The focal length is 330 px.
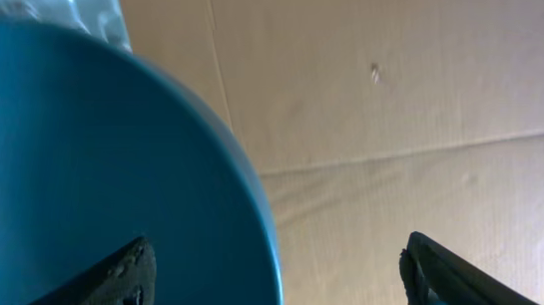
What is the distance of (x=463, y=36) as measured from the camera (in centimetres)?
37.6

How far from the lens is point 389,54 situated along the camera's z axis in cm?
39.1

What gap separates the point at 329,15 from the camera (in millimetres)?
388

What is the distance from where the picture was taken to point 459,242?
0.443 meters

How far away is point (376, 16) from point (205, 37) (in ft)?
0.704

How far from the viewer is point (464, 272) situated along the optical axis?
0.068 meters

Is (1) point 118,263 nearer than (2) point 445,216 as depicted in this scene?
Yes

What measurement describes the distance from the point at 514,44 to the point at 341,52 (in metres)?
0.200

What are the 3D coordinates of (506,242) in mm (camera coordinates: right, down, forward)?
(316, 121, 434)

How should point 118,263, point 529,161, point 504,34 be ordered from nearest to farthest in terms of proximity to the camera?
point 118,263 → point 504,34 → point 529,161

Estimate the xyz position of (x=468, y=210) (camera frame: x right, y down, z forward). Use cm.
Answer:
(26.2, 7.8, 43.0)

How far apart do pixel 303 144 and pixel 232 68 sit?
0.137 metres

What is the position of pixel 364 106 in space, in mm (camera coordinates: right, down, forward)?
(118, -59, 411)

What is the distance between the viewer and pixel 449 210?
0.433 meters

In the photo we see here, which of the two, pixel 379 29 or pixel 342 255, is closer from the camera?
pixel 379 29

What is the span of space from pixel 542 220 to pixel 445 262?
470 millimetres

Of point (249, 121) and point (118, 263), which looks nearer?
point (118, 263)

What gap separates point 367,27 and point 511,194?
28.6 centimetres

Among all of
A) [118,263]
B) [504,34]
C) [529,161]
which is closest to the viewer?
[118,263]

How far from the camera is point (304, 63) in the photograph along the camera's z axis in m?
0.406

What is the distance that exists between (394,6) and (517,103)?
191 millimetres

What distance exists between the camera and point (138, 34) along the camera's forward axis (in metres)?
0.421

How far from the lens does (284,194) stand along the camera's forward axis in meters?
0.457
